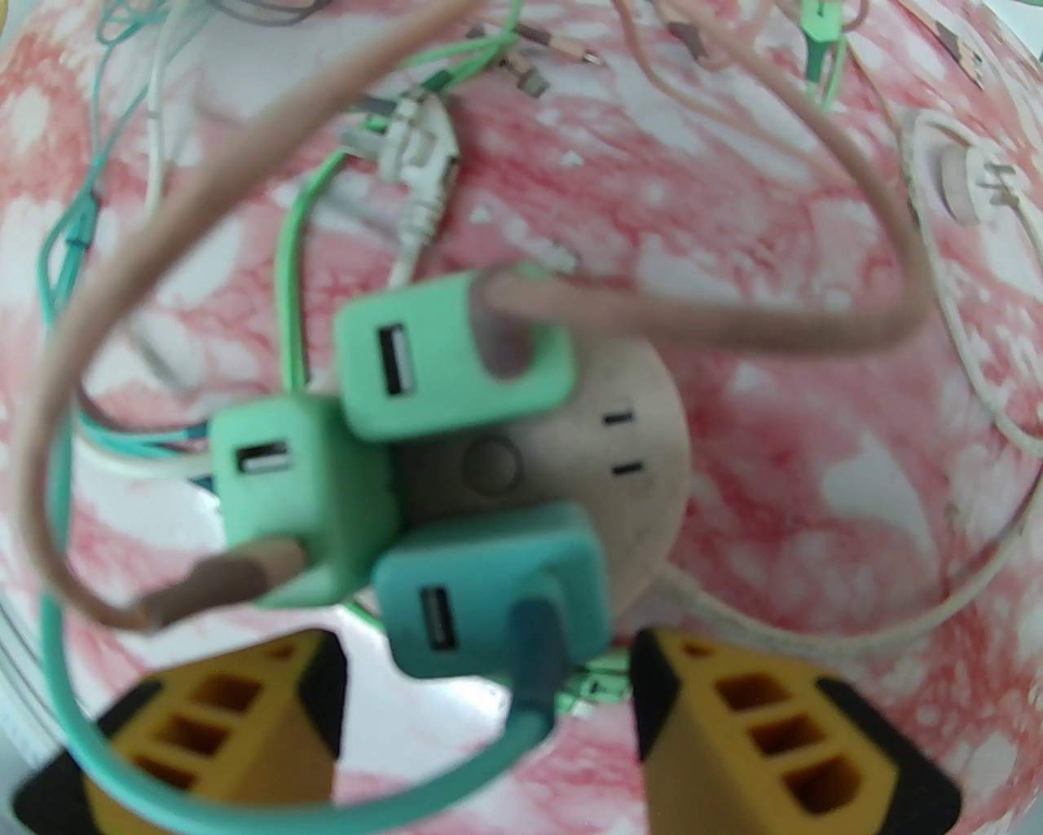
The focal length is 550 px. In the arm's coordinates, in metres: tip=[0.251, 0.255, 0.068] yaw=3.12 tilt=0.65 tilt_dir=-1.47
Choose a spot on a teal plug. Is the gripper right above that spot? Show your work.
Teal plug: pixel (488, 585)
Spot straight below the gripper: (500, 667)
Offset right in the image ≈ -0.001 m
Offset up in the image ≈ 0.017 m
Image right, in the arm's axes = (cos(yaw), sin(yaw)) = (cos(3.12), sin(3.12)) = (-1.000, 0.022)
Image up, in the arm's axes = (-sin(yaw), cos(yaw)) = (-0.022, -1.000)
Move = offset right · image right + offset up · image up = -0.001 · (-1.000, 0.022) + 0.017 · (-0.022, -1.000) = (0.001, -0.017) m
Target = tip + move = (0.251, 0.255) + (0.001, -0.017) = (0.252, 0.238) m
Length of the move = √(0.001² + (-0.017)²) = 0.017 m
Lined up (within 0.02 m)? 0.017 < 0.02, so yes
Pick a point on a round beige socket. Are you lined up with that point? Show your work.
Round beige socket: pixel (644, 408)
Spot straight below the gripper: (500, 667)
Offset right in the image ≈ 0.034 m
Offset up in the image ≈ 0.053 m
Image right, in the arm's axes = (cos(yaw), sin(yaw)) = (cos(3.12), sin(3.12)) = (-1.000, 0.022)
Image up, in the arm's axes = (-sin(yaw), cos(yaw)) = (-0.022, -1.000)
Move = offset right · image right + offset up · image up = 0.034 · (-1.000, 0.022) + 0.053 · (-0.022, -1.000) = (-0.035, -0.052) m
Target = tip + move = (0.251, 0.255) + (-0.035, -0.052) = (0.216, 0.203) m
Length of the move = √((-0.035)² + (-0.052)²) = 0.063 m
Lined up (within 0.02 m)? 0.063 ≥ 0.02, so no
